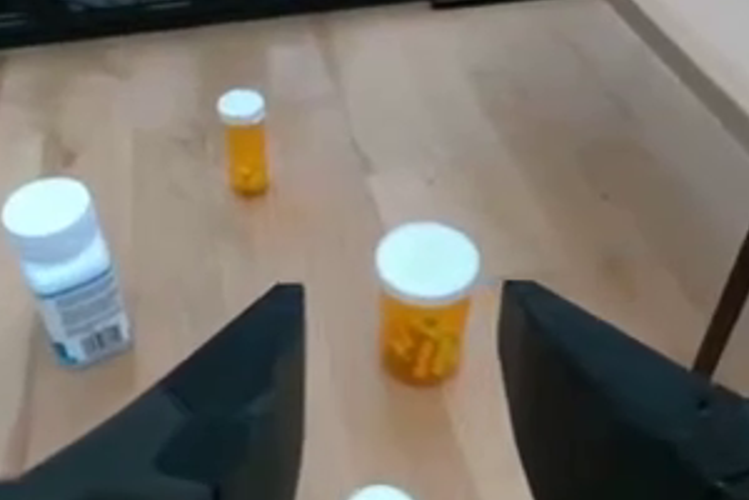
(1) Looking at this photo, what's the depth of the orange bottle?
Solution: 33.5 centimeters
(2) Before I do anything, I need to know how wide the orange bottle is.
Solution: 3.7 centimeters
(3) I need the length of the orange bottle.
Solution: 7.5 centimeters
